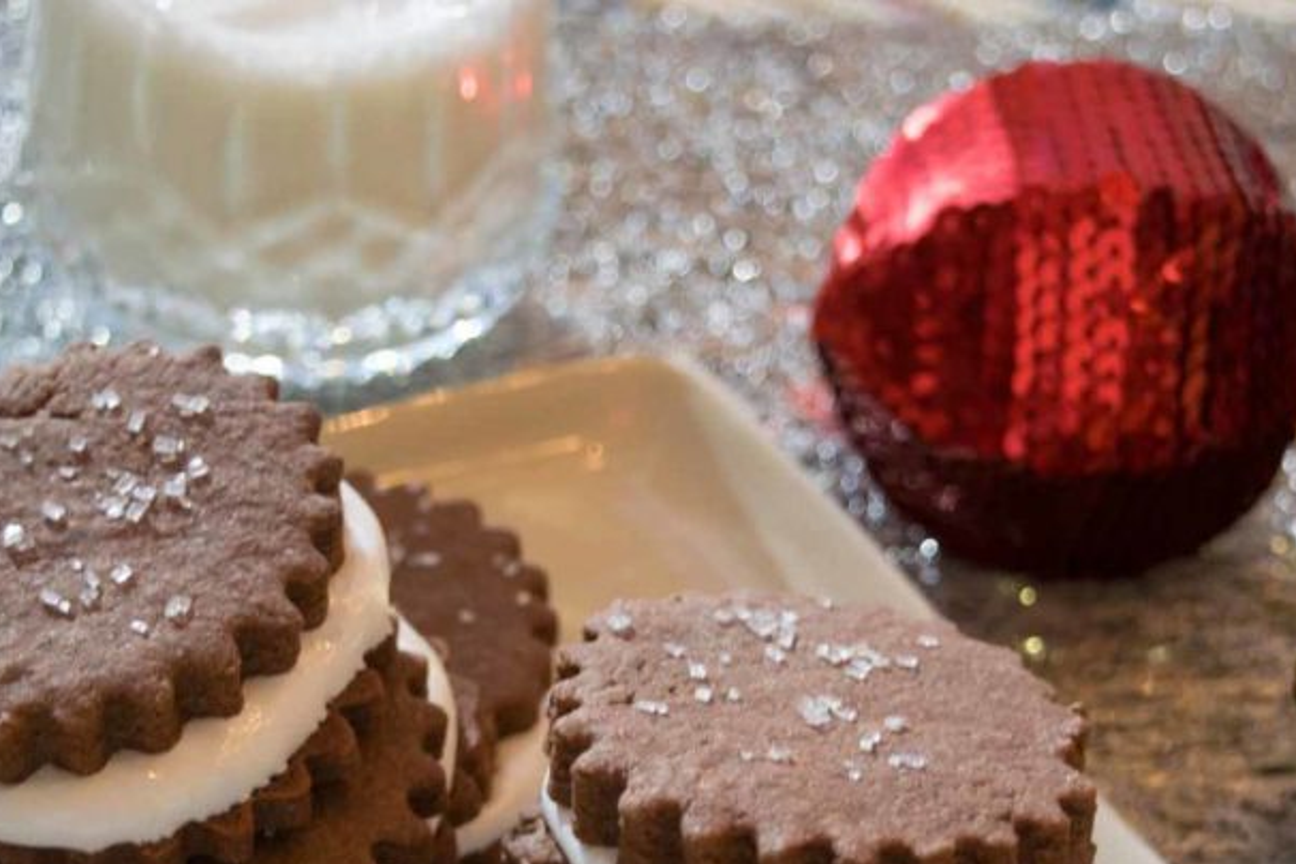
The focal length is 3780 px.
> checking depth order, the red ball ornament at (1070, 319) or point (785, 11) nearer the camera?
the red ball ornament at (1070, 319)
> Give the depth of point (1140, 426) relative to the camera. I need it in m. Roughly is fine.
0.48 meters
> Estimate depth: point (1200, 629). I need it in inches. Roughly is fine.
20 inches
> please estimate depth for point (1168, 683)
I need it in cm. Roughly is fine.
49 centimeters
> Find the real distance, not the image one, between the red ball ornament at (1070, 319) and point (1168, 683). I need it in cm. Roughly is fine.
5 centimeters
